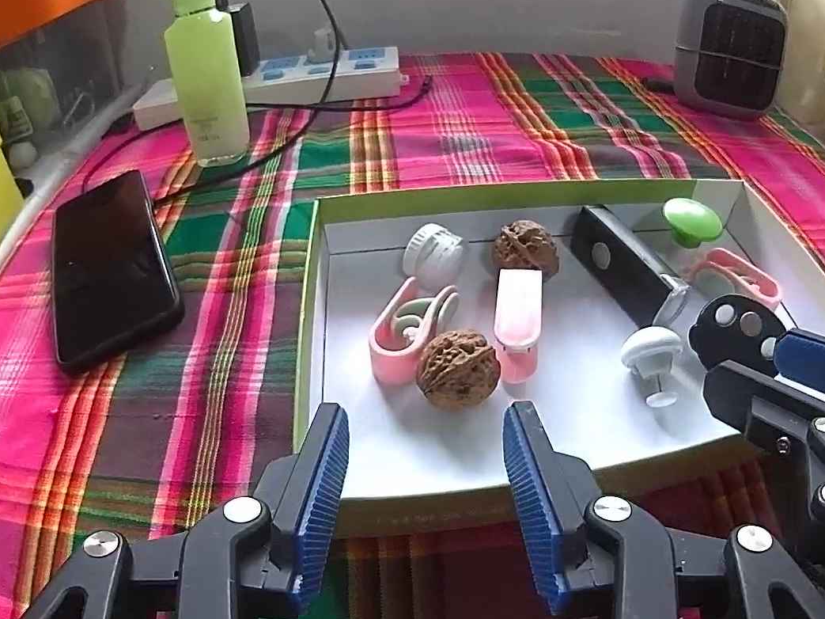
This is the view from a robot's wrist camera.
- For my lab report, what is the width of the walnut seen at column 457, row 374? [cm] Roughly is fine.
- 3 cm.
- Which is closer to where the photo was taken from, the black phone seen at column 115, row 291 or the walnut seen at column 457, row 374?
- The walnut.
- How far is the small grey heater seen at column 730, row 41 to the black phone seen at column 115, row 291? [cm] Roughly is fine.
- 51 cm.
